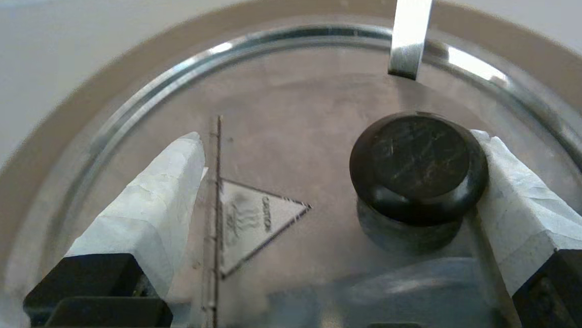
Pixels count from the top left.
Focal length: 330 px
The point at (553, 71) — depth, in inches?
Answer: Around 7 inches.
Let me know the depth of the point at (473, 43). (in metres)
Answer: 0.19 metres from the camera.
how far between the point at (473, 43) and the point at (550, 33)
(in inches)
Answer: About 2 inches.
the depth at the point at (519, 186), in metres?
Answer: Close to 0.10 metres.
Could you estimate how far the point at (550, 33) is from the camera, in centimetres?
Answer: It's 18 centimetres away.
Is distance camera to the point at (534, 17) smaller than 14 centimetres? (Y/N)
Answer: N
